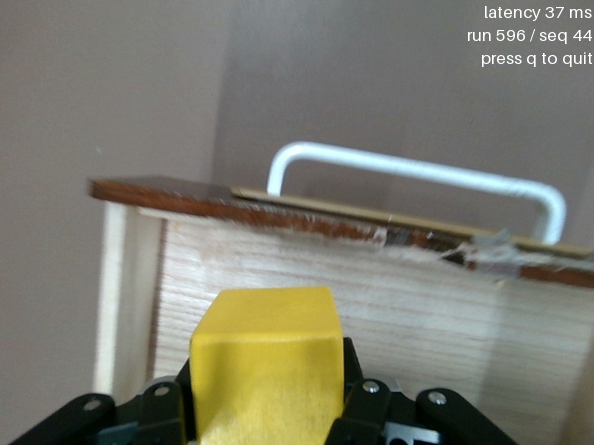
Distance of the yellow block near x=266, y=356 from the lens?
Its depth is about 0.118 m.
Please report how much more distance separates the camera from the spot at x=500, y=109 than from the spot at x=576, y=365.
Estimated 0.065 m.
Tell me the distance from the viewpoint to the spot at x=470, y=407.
It's 0.102 m away.
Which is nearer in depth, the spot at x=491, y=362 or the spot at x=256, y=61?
The spot at x=491, y=362 is closer.
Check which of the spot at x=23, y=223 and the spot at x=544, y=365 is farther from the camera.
It would be the spot at x=23, y=223.
